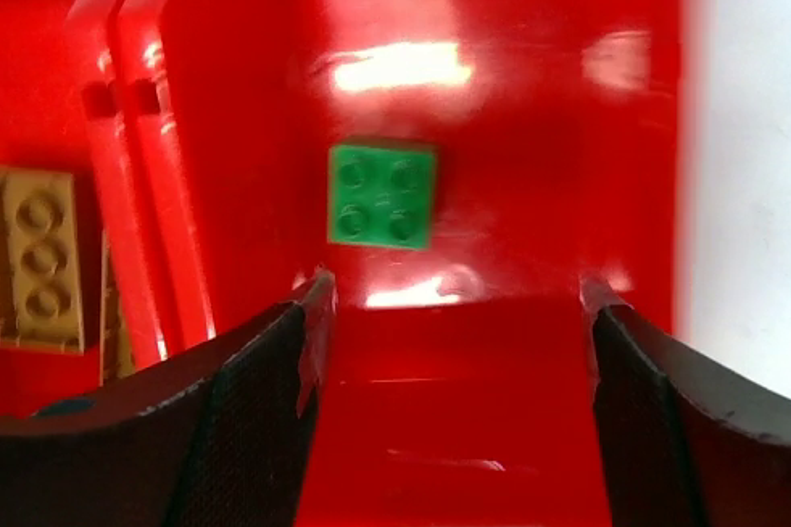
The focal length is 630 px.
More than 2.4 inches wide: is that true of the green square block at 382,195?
no
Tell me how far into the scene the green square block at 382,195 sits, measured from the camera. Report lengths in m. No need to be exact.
0.20 meters
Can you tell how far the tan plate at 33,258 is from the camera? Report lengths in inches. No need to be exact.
9 inches
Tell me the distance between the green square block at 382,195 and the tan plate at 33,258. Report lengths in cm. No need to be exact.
13 centimeters
